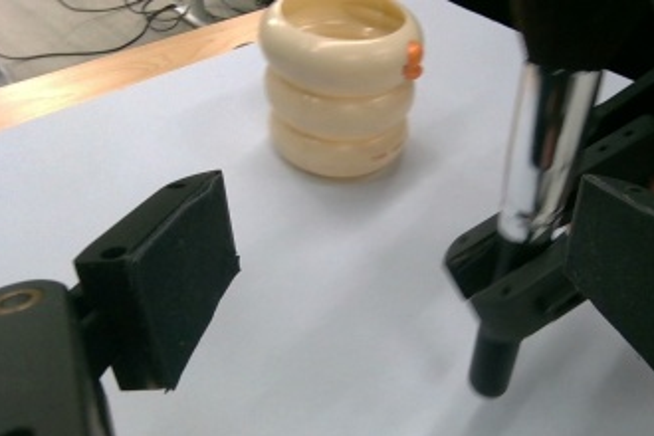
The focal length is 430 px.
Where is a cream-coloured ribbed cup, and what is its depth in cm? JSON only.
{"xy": [343, 44], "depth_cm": 23.9}
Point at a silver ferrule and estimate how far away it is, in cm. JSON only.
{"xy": [555, 98], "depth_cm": 12.2}
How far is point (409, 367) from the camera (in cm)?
22.5
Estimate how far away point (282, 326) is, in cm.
23.3
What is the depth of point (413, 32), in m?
0.26
